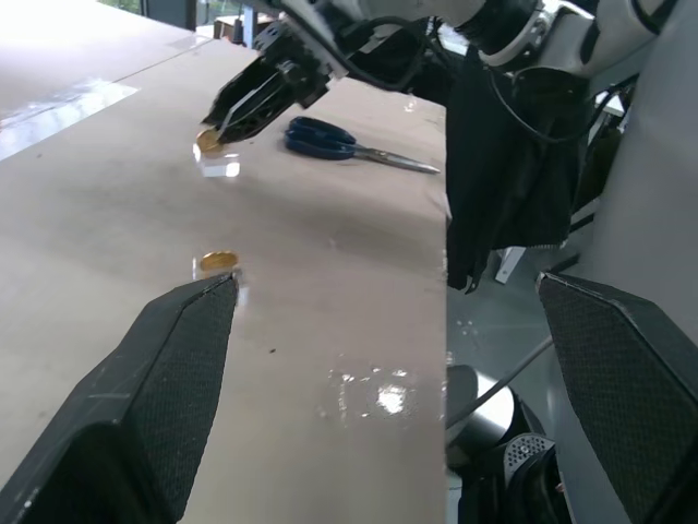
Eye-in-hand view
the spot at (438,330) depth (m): 0.274
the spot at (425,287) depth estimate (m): 0.305
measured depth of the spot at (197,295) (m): 0.080
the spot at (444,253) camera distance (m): 0.349
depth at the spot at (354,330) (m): 0.251
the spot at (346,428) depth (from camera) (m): 0.198
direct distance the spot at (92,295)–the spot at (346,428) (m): 0.151
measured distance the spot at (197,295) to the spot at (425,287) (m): 0.240
